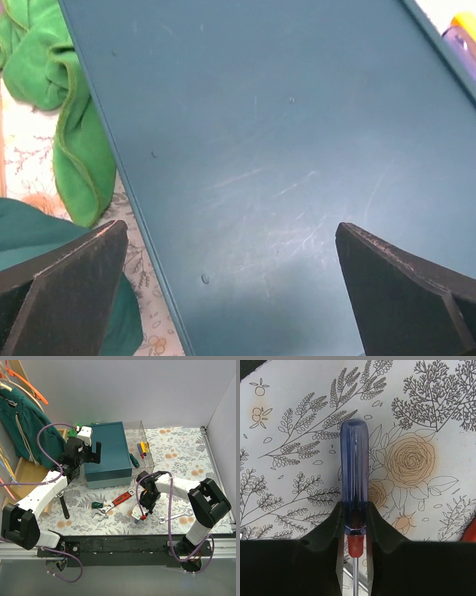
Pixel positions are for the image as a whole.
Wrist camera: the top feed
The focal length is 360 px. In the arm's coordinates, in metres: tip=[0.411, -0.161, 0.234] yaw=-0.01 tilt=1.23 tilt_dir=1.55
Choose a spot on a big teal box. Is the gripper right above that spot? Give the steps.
Big teal box: pixel (297, 147)
Where the gripper would land: (229, 252)
Offset right in the picture ≈ 0.040 m
Offset up in the picture ≈ 0.063 m
Picture right, in the arm's axes = (cos(yaw), sin(yaw)) = (cos(-0.01), sin(-0.01)) = (1.000, -0.010)
Picture up, in the arm's axes = (-sin(yaw), cos(yaw)) = (0.010, 1.000)
Move = offset right × picture right + offset up × picture up = 0.040 × (1.000, -0.010) + 0.063 × (0.010, 1.000) = (0.041, 0.063) m
Goal = tip + move = (0.411, -0.161) + (0.041, 0.063) = (0.452, -0.098) m
Length of the move = √(0.041² + 0.063²) = 0.075 m
Lined up (within 0.02 m)? 0.075 ≥ 0.02, so no
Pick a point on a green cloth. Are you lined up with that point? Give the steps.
Green cloth: pixel (62, 110)
Where the gripper would land: (229, 252)
Offset right in the picture ≈ -0.163 m
Offset up in the picture ≈ 0.154 m
Picture right, in the arm's axes = (cos(yaw), sin(yaw)) = (cos(-0.01), sin(-0.01)) = (1.000, -0.010)
Picture up, in the arm's axes = (-sin(yaw), cos(yaw)) = (0.010, 1.000)
Move = offset right × picture right + offset up × picture up = -0.163 × (1.000, -0.010) + 0.154 × (0.010, 1.000) = (-0.161, 0.156) m
Goal = tip + move = (0.411, -0.161) + (-0.161, 0.156) = (0.250, -0.005) m
Length of the move = √((-0.161)² + 0.156²) = 0.224 m
Lined up (within 0.02 m)? 0.224 ≥ 0.02, so no
